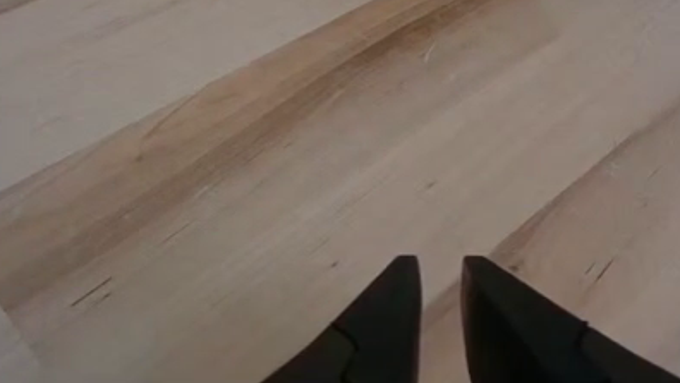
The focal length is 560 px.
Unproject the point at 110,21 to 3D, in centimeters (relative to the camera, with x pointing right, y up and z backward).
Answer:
(-6.7, 5.0, -16.8)

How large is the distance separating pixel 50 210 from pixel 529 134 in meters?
0.154

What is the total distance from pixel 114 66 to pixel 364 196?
3.26 inches

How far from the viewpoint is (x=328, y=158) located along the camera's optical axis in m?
0.177

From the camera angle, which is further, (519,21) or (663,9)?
(663,9)

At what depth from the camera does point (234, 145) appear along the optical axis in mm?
170

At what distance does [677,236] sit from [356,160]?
13.1 cm

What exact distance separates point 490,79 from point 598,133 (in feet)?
0.160

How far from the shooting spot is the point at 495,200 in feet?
0.617

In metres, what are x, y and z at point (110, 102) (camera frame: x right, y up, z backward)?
(-0.064, 0.025, -0.164)

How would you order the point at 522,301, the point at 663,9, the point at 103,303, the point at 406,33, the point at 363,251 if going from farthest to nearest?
the point at 663,9 → the point at 406,33 → the point at 363,251 → the point at 103,303 → the point at 522,301

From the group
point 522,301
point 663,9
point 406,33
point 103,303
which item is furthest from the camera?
point 663,9

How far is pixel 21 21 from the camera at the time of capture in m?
0.162

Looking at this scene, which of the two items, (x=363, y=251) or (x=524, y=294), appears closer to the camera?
(x=524, y=294)

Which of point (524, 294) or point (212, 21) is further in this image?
point (212, 21)

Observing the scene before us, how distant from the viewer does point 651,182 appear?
207mm

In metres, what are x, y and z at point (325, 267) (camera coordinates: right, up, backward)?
(-0.004, -0.023, -0.169)

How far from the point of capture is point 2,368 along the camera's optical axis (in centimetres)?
14.4

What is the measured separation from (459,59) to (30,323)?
0.504 feet

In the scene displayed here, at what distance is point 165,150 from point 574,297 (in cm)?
14.2

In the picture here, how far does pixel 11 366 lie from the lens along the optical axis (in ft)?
0.472

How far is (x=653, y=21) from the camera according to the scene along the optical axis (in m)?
0.226

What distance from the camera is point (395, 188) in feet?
0.590
